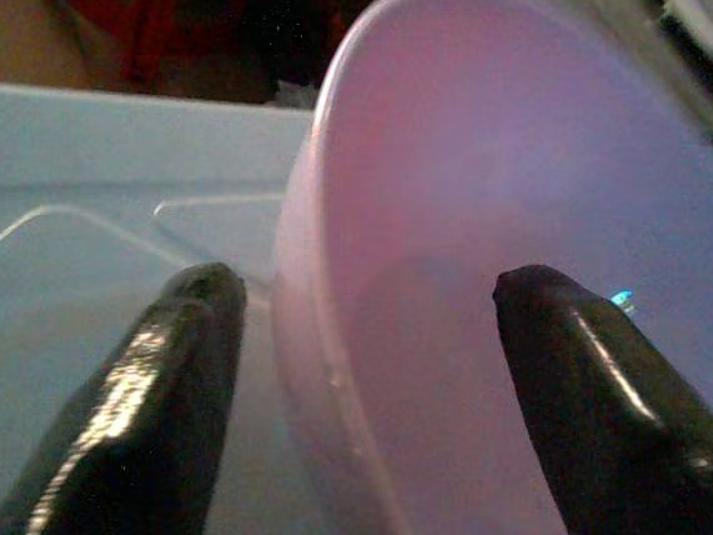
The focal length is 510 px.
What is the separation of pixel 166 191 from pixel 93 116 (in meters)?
0.02

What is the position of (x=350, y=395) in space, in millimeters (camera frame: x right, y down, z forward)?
(-1, 16, 62)

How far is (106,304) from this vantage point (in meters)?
0.10

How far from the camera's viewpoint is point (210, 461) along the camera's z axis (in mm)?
73

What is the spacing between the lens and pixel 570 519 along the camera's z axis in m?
0.07

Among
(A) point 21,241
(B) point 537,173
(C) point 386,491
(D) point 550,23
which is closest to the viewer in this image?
(C) point 386,491

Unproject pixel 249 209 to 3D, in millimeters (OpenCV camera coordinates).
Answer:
(-28, -15, 130)

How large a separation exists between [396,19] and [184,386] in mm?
73

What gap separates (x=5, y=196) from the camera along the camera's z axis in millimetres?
102

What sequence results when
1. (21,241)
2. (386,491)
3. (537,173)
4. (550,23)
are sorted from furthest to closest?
(537,173) > (550,23) > (21,241) > (386,491)

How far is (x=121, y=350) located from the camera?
6.6 cm

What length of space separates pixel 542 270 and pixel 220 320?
0.06 metres

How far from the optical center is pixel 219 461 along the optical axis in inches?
2.97

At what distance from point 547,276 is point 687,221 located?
4.19 inches

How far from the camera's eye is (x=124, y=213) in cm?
11.3

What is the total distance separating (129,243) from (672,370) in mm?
103

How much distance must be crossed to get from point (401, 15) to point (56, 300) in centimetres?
8.5

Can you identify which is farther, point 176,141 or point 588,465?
point 176,141

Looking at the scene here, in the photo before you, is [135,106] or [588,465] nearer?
[588,465]

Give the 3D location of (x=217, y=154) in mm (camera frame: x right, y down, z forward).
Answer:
(-37, -30, 134)

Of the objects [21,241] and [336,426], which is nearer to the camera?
[336,426]

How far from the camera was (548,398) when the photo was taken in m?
0.07

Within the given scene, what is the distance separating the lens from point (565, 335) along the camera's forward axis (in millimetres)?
71
